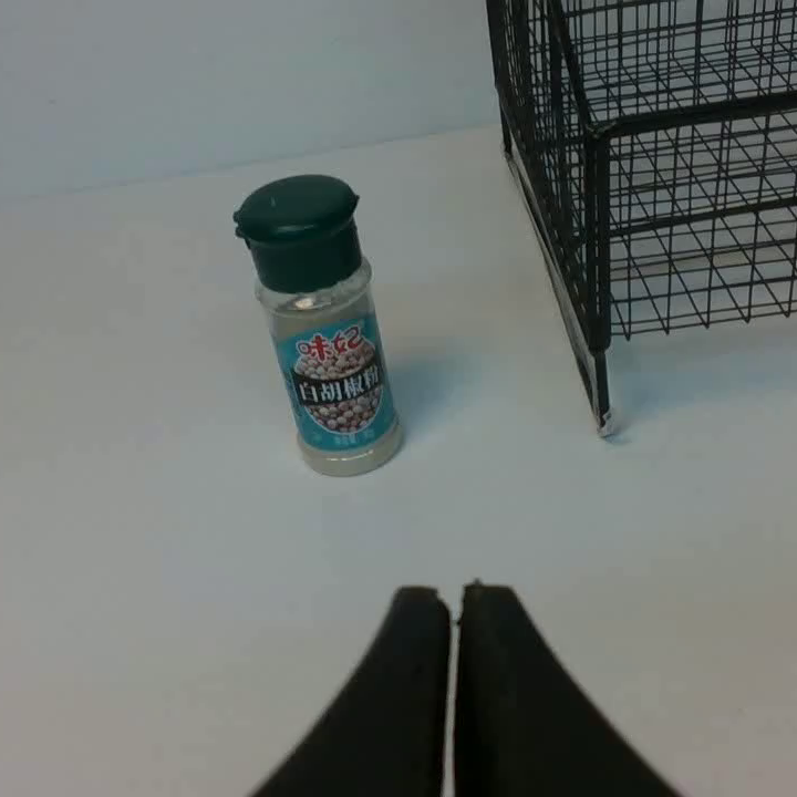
How far should the jaws open to grab the bottle?

3.6 centimeters

How far away does the bottle sit from the point where this was shot?

32.1 centimeters

Estimate the actual length of the bottle.

10.6 centimeters

